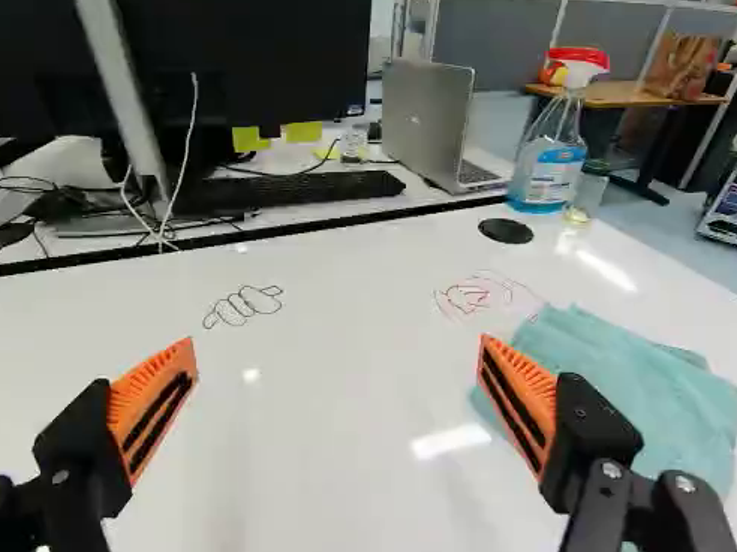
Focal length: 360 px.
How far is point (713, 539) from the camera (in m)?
0.084
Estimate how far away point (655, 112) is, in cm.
262.9
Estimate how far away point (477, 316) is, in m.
0.451
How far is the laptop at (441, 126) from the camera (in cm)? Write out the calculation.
Actual size: about 23.2 cm
Opposite edges: (441, 65), (441, 189)
Size in pixels = 189 - 65 = 124 px
Distance from the camera = focal length * actual size / size in pixels = 360 * 23.2 / 124 = 67.4 cm
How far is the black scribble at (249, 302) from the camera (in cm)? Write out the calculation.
Actual size: about 10.8 cm
Opposite edges: (202, 320), (282, 290)
Size in pixels = sqrt((282 - 202)^2 + (320 - 290)^2) = 85 px
Distance from the camera = focal length * actual size / size in pixels = 360 * 10.8 / 85 = 45.7 cm
